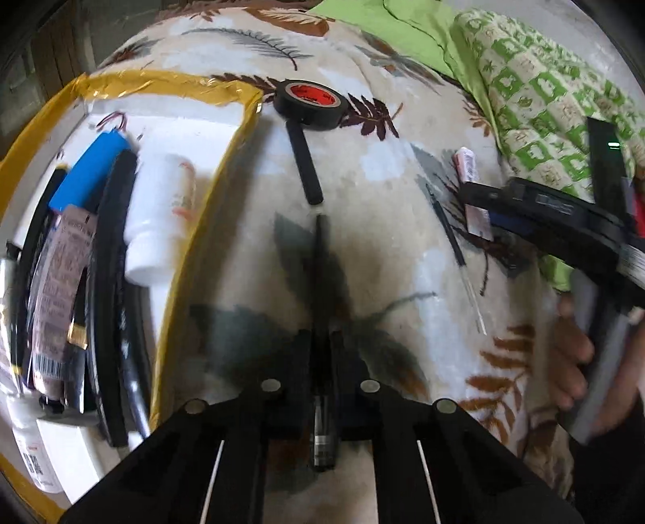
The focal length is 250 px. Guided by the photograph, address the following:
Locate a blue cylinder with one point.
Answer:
(91, 171)

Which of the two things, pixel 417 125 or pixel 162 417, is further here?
pixel 417 125

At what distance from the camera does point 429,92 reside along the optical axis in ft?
0.79

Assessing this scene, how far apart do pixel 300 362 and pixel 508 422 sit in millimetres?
170

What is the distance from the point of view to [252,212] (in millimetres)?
139

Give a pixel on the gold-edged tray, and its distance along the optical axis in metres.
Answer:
(169,87), 0.115 metres

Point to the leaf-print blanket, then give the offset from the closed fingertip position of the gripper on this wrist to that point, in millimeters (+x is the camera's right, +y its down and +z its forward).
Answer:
[395,169], offset (61, -117, 50)

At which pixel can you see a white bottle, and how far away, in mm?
(159, 218), 88 mm

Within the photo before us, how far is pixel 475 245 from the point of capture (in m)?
0.18

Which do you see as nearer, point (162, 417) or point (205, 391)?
point (162, 417)

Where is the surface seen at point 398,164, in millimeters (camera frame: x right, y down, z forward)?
(65, -89, 183)

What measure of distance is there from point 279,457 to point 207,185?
15.7 centimetres

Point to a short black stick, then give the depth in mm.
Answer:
[304, 161], 155 mm

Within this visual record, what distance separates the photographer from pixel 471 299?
16.2 centimetres

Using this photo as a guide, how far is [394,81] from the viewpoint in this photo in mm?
223

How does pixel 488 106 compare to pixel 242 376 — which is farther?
pixel 488 106

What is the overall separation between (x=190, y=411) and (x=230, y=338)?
5.4 centimetres

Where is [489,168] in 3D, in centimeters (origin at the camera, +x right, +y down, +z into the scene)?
(20.7, -12.8, 23.2)

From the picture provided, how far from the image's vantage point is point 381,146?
0.18 m

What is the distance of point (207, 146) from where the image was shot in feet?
0.46

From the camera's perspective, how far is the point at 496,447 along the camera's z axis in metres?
0.04

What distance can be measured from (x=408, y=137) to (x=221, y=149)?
168 mm

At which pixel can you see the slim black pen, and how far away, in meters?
(321, 282), 0.137 meters
